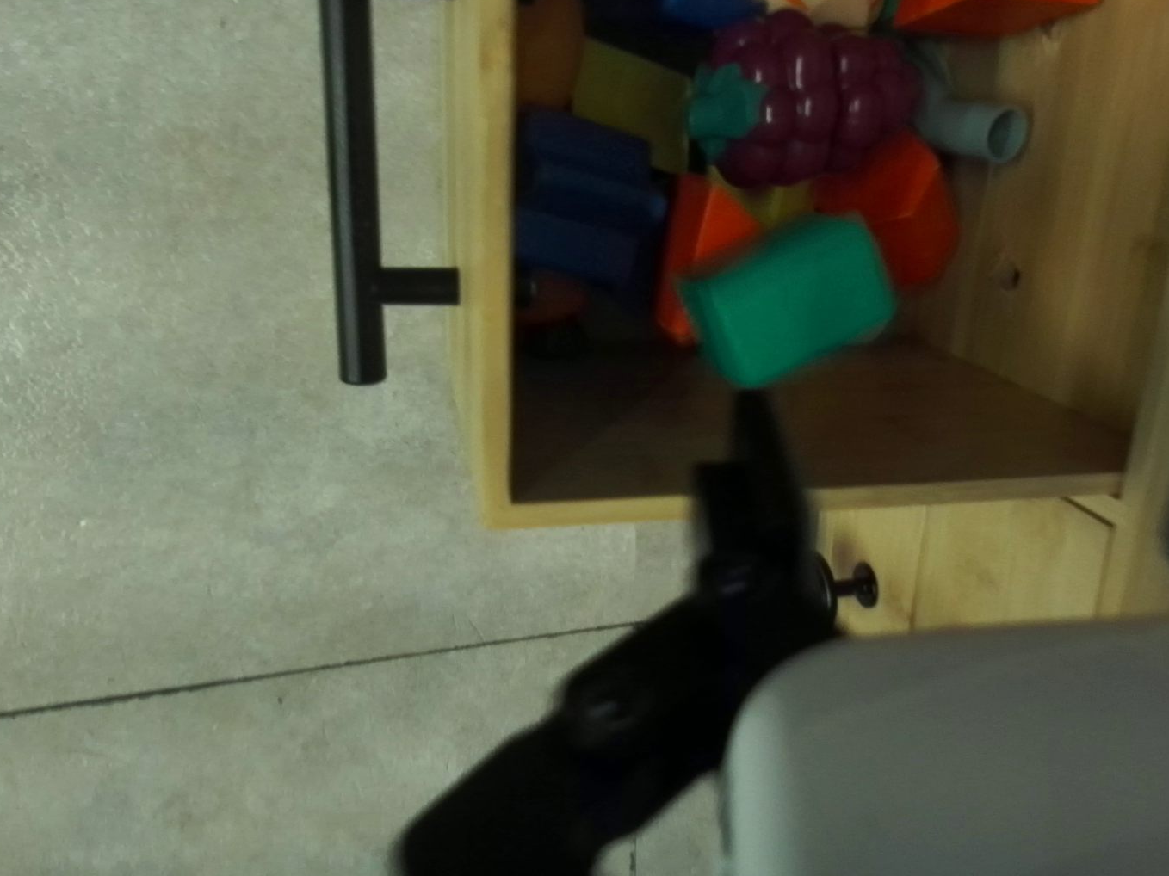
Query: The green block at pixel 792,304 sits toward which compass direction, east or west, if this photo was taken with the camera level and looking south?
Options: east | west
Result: west
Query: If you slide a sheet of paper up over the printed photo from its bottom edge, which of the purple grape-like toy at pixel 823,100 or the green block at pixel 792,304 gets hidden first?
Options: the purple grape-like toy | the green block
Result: the green block
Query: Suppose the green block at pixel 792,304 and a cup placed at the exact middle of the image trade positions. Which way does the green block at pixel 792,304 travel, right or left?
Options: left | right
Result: left
